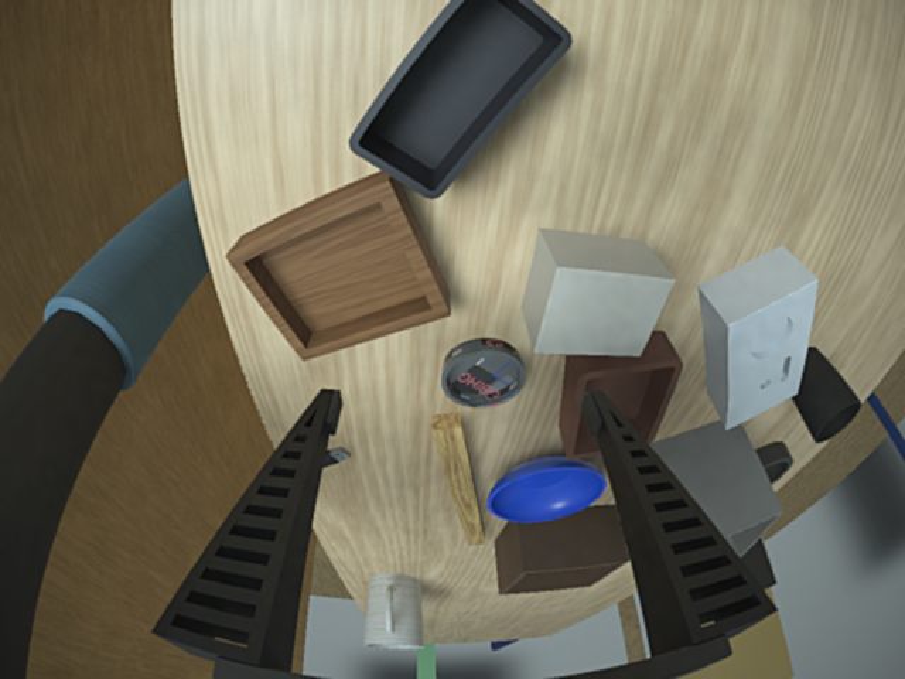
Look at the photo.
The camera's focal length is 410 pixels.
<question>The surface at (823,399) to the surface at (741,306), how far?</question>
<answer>14.8 cm</answer>
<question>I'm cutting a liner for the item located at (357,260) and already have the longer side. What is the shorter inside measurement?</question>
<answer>5.9 cm</answer>
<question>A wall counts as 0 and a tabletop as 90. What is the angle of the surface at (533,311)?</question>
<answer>0°</answer>
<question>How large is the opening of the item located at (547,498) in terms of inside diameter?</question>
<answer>9.7 cm</answer>
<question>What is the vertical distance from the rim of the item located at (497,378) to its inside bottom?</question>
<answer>0.9 cm</answer>
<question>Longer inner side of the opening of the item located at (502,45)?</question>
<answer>7.4 cm</answer>
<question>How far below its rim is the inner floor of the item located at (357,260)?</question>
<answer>1.4 cm</answer>
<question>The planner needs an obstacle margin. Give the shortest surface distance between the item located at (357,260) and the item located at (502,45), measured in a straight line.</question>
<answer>0.5 cm</answer>
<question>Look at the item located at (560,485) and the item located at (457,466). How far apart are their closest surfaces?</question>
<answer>1.4 cm</answer>
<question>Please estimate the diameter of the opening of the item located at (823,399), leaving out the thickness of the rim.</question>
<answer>4.9 cm</answer>
